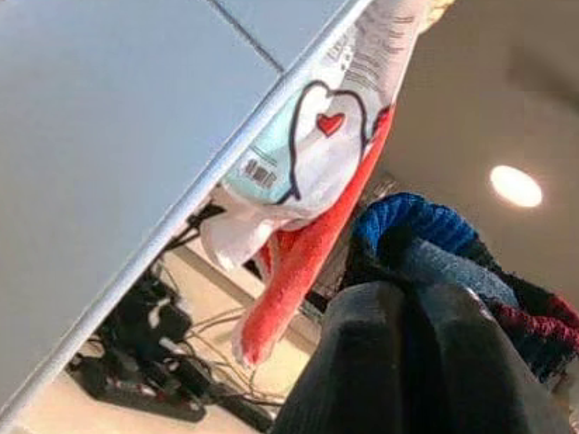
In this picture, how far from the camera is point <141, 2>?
roughly 0.30 metres
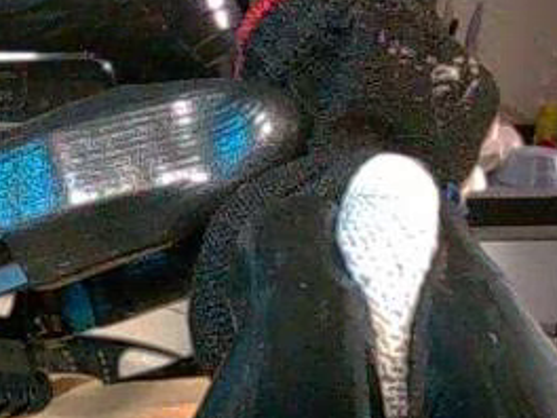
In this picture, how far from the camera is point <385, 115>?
roughly 0.13 metres
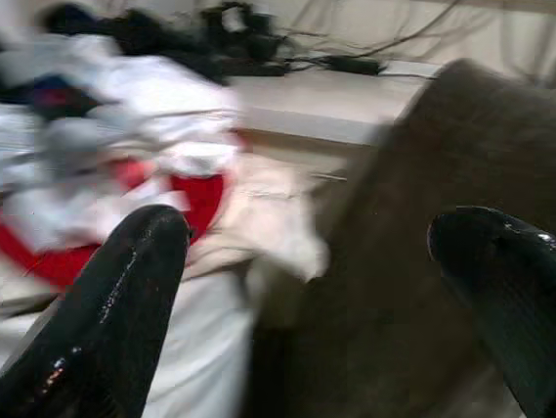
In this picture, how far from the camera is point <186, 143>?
roughly 0.31 metres
